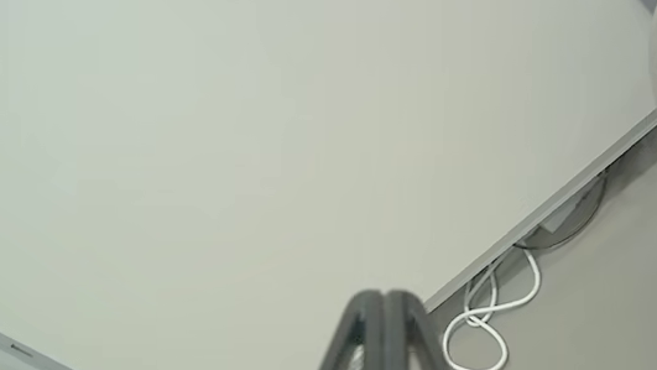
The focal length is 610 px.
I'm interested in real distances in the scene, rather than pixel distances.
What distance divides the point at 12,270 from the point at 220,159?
0.362 metres

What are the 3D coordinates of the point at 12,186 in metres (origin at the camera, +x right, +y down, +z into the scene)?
(-0.408, 0.005, 0.827)

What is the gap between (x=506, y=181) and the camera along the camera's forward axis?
0.802 metres

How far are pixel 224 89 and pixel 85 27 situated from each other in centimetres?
16.0

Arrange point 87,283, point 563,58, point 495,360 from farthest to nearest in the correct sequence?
point 87,283 > point 495,360 > point 563,58

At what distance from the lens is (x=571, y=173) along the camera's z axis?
79.3 centimetres

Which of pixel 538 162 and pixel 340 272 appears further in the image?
pixel 340 272

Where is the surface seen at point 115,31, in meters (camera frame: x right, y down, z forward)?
(-0.235, -0.167, 0.727)

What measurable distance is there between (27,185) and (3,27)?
0.201 m

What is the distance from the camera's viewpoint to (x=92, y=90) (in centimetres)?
76.2

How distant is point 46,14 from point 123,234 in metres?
0.289

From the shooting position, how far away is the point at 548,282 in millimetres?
824

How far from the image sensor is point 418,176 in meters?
0.802

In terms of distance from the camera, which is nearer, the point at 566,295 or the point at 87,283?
the point at 566,295

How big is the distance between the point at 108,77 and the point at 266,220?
257 millimetres

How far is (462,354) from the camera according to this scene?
2.880 feet

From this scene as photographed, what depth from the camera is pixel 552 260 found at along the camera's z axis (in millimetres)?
846

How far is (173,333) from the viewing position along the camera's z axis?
0.945 m

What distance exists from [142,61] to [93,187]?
0.191 m

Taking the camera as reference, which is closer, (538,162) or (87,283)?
(538,162)

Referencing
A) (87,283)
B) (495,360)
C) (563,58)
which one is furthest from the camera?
(87,283)

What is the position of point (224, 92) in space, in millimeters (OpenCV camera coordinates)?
(-122, -107, 757)

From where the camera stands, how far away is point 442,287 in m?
0.887
